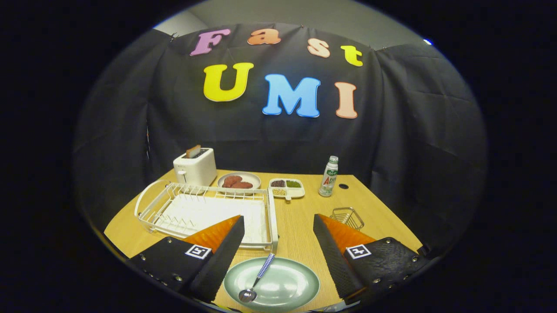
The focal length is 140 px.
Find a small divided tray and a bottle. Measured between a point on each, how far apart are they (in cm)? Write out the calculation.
Small divided tray: at (285, 191), depth ≈ 59.5 cm
Bottle: at (331, 168), depth ≈ 55.3 cm
Gap across the image ≈ 22.0 cm
Depth gap = 59.5 − 55.3 = 4.2 cm
Straight-line distance = √(gap across the image² + depth gap²) = √(22.0² + 4.2²) = 22.4 cm
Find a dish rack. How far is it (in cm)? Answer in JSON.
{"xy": [188, 208], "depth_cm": 41.3}
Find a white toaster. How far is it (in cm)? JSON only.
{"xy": [196, 168], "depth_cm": 47.1}
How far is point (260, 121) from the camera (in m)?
0.790
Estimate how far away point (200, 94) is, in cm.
66.6
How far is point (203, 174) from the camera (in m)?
0.515
